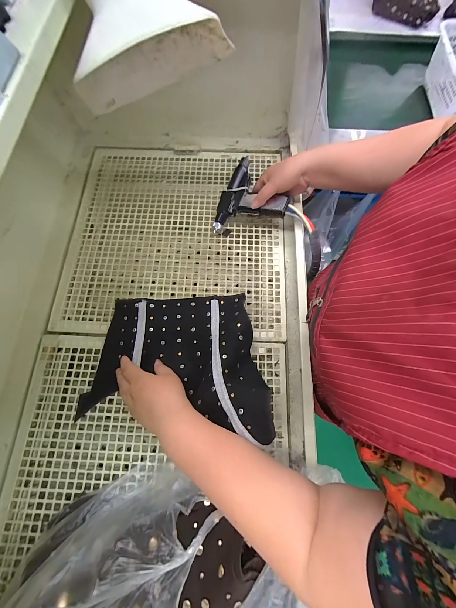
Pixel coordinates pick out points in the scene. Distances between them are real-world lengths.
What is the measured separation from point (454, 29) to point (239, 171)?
30.82 inches

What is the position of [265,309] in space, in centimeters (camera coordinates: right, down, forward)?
(7.2, 1.0, 42.5)

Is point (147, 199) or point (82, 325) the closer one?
point (82, 325)

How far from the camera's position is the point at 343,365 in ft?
0.68

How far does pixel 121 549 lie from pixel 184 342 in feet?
0.85

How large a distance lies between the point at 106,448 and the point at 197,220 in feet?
1.47

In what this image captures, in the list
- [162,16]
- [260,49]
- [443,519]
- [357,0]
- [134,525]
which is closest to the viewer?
[443,519]

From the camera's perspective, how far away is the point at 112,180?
514mm

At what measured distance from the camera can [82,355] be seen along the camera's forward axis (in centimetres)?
40.2

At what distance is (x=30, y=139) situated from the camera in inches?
17.52

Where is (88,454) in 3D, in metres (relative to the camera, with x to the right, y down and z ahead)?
(-0.225, 0.242, 0.360)

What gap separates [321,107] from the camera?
0.40m

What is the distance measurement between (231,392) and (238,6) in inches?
29.10

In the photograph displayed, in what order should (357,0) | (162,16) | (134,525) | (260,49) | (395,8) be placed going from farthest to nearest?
(357,0) → (395,8) → (260,49) → (134,525) → (162,16)

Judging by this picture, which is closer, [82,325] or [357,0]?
[82,325]

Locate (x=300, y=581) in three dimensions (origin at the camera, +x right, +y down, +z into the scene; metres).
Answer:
(0.058, 0.221, 0.178)

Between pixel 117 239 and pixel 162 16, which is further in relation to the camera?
pixel 117 239

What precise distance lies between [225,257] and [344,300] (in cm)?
27.4

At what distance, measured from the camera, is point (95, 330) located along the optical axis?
1.365 ft

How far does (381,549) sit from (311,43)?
61.6 cm

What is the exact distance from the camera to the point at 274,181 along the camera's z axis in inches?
15.39

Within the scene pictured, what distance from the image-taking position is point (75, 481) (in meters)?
0.35

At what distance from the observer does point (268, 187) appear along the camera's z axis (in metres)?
0.40
